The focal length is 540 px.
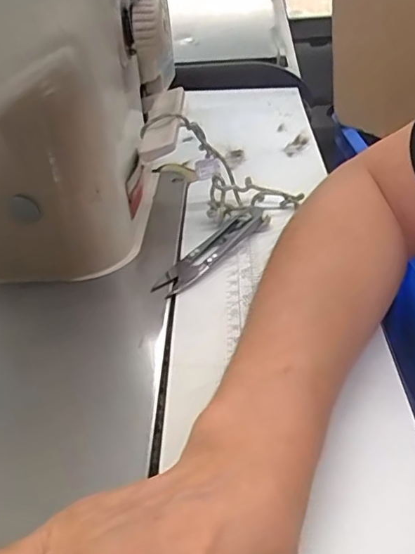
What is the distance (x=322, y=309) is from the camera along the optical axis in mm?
252

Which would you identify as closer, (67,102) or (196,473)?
(196,473)

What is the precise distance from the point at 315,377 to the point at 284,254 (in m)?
0.079

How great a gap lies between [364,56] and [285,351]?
57.9 centimetres

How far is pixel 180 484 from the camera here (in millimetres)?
191

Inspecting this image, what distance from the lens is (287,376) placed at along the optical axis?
0.224 metres

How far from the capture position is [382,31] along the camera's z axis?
2.228ft

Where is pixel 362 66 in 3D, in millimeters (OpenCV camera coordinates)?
(206, -279, 685)

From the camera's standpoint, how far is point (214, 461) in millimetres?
199

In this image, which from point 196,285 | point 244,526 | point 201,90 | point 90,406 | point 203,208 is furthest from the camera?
point 201,90

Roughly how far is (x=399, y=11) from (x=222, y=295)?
560 mm

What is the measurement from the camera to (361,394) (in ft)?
0.899

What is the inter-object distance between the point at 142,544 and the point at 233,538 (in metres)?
0.028

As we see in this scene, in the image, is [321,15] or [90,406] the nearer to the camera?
[90,406]

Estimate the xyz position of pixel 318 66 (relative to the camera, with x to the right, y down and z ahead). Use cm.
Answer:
(22.5, -42.6, 105.0)

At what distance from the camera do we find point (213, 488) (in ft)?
0.612

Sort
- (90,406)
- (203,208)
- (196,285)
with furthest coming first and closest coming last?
(203,208) → (90,406) → (196,285)

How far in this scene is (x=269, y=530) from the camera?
0.597ft

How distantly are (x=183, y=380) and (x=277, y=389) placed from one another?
7.7cm

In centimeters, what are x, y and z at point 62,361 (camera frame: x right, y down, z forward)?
(-9.5, 5.5, 36.7)

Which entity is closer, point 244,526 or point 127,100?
point 244,526

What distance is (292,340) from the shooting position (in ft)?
0.774

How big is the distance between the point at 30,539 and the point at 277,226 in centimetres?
26.4
